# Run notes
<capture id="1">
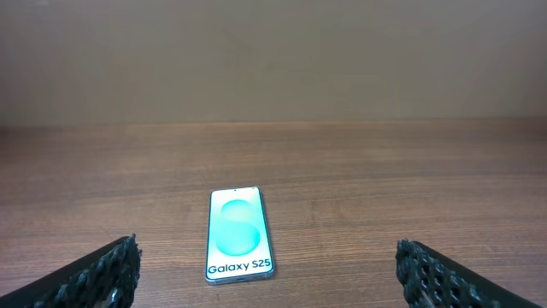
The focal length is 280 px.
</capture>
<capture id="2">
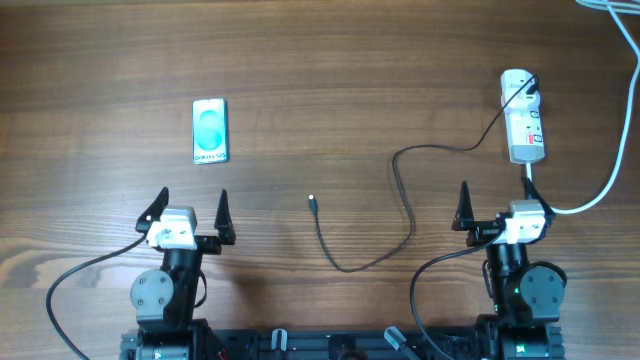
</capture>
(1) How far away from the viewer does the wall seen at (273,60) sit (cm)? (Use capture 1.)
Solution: 56.3
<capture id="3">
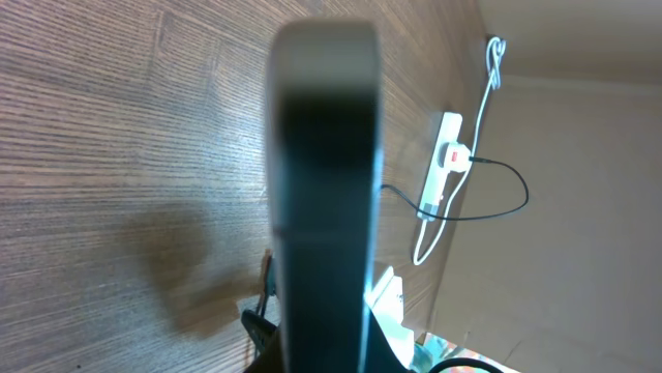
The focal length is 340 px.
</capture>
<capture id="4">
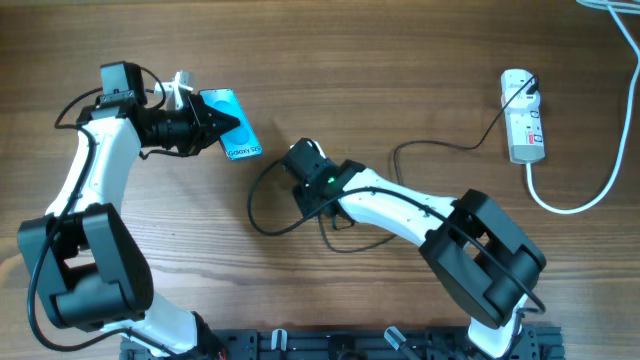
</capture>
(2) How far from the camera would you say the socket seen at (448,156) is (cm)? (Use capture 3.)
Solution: 59.5
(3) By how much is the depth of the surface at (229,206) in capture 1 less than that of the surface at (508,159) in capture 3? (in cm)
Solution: 55.6
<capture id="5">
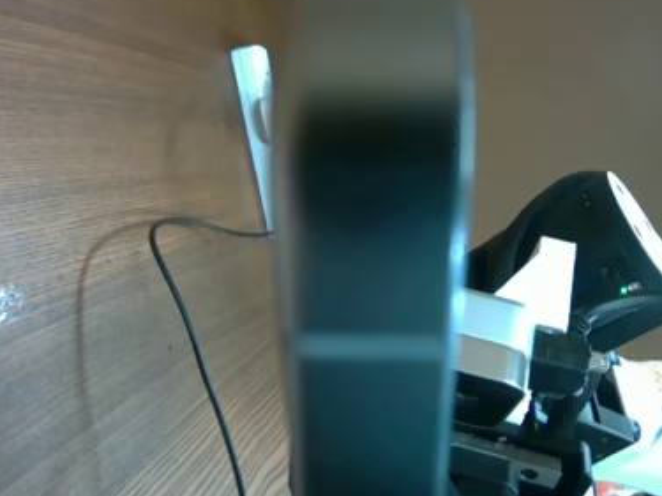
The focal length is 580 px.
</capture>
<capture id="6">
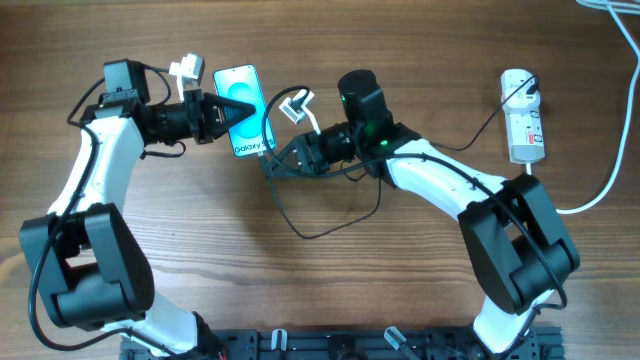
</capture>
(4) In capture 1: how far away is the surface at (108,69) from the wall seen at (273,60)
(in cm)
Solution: 33.1
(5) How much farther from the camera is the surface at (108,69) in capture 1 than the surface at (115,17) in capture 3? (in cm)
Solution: 39.5
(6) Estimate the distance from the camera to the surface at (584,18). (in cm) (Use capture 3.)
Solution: 60.2
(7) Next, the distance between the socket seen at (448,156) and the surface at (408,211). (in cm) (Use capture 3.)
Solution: 12.5
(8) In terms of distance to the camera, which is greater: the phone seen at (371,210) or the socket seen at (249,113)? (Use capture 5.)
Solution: socket
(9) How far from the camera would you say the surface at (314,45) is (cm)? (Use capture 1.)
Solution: 55.4
